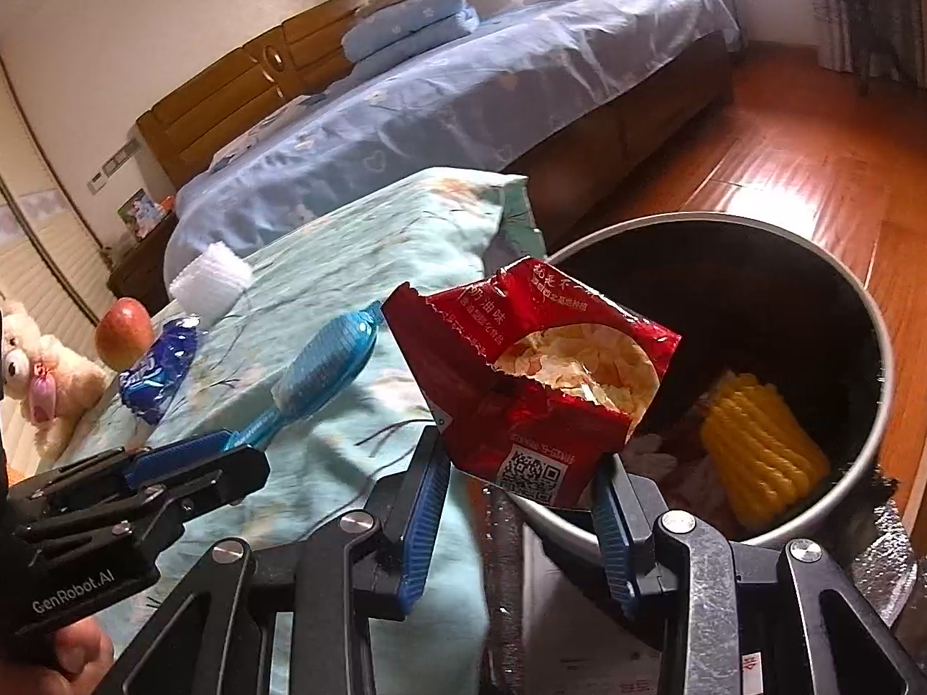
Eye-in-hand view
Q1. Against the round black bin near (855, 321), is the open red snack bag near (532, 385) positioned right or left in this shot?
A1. left

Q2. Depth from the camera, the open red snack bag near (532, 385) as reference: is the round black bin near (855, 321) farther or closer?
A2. farther

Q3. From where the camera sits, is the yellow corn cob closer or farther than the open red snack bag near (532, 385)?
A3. farther

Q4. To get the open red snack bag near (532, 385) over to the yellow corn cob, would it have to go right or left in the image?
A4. right

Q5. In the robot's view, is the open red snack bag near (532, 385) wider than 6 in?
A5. no

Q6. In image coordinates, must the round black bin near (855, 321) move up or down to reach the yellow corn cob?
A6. down

